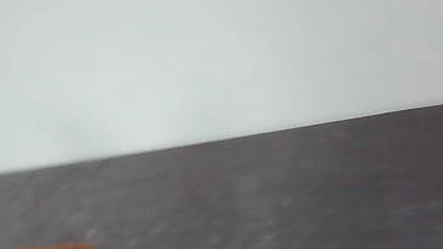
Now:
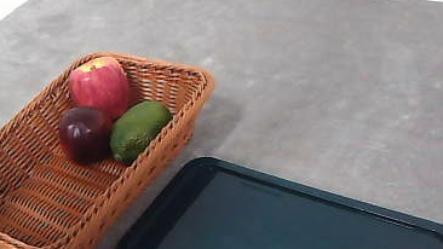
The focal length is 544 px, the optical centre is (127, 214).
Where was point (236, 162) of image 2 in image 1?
out of view
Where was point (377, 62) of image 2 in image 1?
[232, 196]
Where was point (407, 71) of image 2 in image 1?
[258, 197]
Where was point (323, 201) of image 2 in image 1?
out of view
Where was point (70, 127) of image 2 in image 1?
out of view
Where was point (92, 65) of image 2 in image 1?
out of view
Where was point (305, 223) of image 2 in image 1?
out of view
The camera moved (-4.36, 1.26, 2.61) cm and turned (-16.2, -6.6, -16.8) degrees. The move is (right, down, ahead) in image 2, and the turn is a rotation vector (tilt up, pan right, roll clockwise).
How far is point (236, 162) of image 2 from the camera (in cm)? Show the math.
In image 1: out of view, so can't triangulate
Depth by eye ≈ 57.7 cm
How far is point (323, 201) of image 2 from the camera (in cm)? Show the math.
In image 1: out of view, so can't triangulate
Depth by eye ≈ 51.0 cm
